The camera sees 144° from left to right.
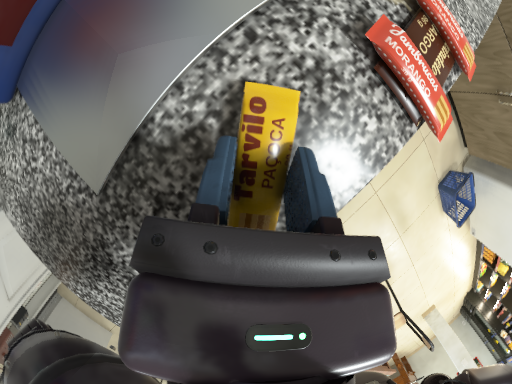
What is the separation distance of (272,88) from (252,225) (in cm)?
9.4

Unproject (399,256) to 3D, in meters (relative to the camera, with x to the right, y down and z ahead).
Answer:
(1.241, 0.558, 1.396)

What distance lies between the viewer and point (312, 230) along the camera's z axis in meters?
0.09

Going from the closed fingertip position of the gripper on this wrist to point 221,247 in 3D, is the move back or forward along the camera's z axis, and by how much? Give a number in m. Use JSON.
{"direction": "back", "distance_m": 0.068}

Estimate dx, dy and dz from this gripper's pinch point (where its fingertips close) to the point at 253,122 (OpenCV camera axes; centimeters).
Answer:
(-0.6, -2.4, -1.2)

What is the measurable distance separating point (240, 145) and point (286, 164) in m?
0.03

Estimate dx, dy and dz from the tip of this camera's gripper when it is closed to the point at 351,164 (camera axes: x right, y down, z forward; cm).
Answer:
(7.8, -0.6, 3.1)

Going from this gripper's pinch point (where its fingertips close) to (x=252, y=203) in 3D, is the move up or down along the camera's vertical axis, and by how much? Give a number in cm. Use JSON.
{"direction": "down", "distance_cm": 2.6}

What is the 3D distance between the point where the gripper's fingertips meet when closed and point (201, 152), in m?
0.05

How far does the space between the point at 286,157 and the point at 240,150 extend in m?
0.03

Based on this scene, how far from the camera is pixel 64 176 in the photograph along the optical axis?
0.15 m

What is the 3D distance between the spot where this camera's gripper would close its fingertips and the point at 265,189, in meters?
0.02

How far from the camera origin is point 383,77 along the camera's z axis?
0.424 ft

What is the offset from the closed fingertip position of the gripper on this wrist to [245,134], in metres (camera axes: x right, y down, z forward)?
(-0.010, -0.017, -0.010)

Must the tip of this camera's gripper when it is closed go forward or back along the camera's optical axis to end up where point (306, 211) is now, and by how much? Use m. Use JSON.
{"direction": "back", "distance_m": 0.039}

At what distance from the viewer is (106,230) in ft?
0.56

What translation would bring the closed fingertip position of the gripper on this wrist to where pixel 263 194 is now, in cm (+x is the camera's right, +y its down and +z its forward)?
(0.1, 2.0, 0.5)

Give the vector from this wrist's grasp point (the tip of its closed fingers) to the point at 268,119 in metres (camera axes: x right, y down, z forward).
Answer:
(0.004, -0.026, -0.012)

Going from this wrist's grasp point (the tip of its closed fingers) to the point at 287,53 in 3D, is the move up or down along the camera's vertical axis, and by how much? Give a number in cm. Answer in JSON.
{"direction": "up", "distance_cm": 8.6}

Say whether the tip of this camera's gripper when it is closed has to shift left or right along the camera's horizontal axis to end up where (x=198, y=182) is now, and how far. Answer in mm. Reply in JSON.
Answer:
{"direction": "left", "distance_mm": 50}
